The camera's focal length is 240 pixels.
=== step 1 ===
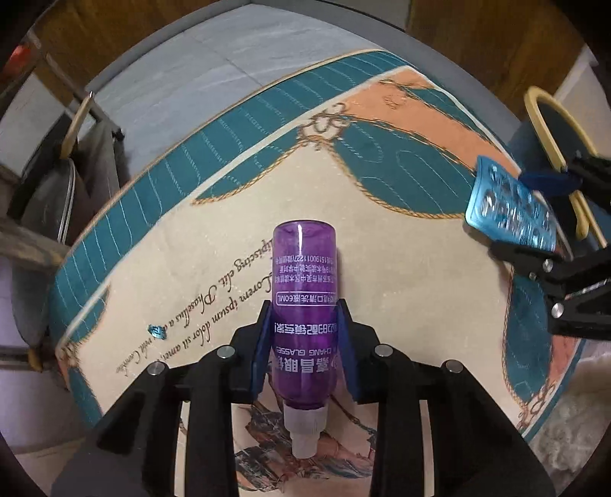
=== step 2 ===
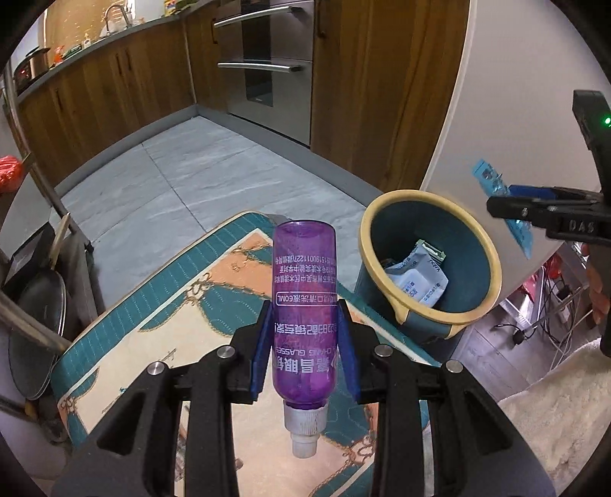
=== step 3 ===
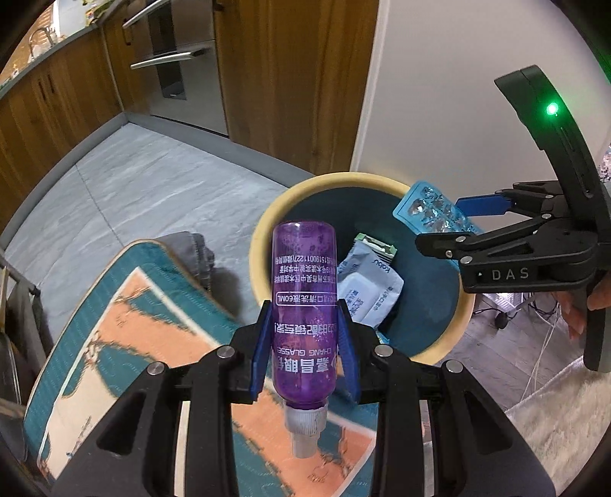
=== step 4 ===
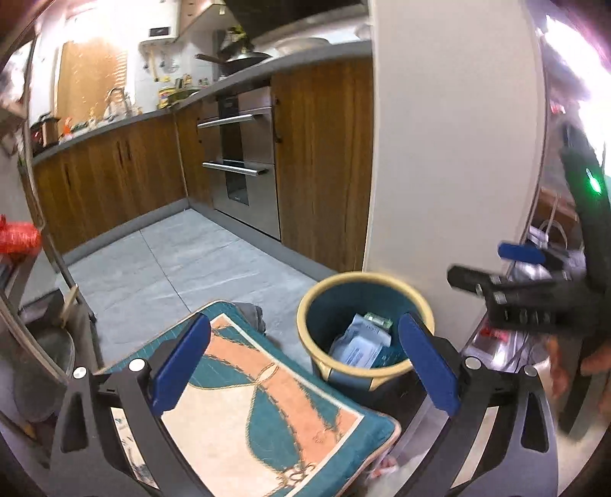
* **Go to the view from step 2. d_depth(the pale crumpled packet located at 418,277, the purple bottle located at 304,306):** 346 mm
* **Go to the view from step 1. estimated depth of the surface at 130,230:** 149 mm
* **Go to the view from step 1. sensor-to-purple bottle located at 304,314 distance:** 96 mm
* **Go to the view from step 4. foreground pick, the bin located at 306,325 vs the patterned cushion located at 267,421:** the patterned cushion
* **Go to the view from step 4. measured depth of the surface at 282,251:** 984 mm
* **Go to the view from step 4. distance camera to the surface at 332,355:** 528 mm
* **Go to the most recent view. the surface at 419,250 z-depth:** 429 mm
